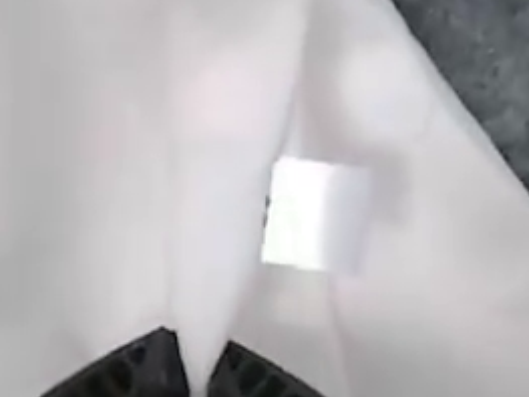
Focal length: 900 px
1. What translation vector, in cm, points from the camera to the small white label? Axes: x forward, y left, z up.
[14.2, -1.0, -0.2]
